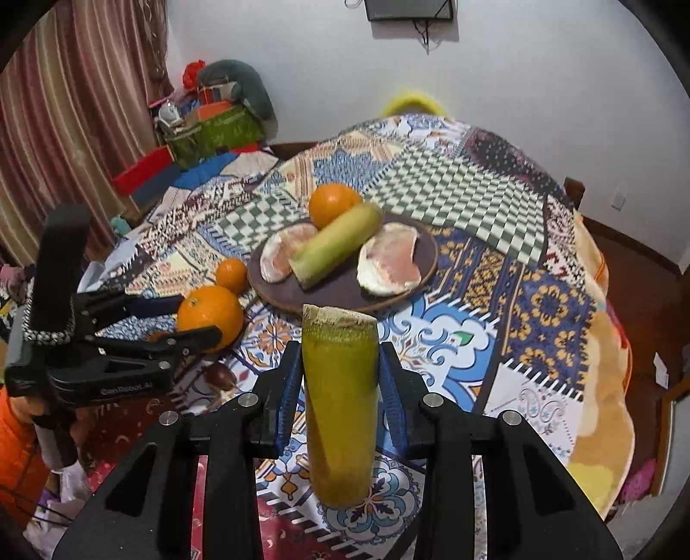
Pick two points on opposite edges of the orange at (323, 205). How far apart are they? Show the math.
Physical span ≈ 5.8 cm
Opposite edges: (309, 215), (350, 187)
Span in pixels = √((350 - 309)² + (215 - 187)²) = 50 px
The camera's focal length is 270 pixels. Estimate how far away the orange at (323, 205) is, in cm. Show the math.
Distance from the camera = focal length · physical span / span in pixels = 270 · 5.8 / 50 = 31.3 cm
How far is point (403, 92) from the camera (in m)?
1.045
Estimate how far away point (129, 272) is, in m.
0.350
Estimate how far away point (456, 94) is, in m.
0.938
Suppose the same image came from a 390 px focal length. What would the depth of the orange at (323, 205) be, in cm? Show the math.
Distance from the camera = focal length · physical span / span in pixels = 390 · 5.8 / 50 = 45.2 cm
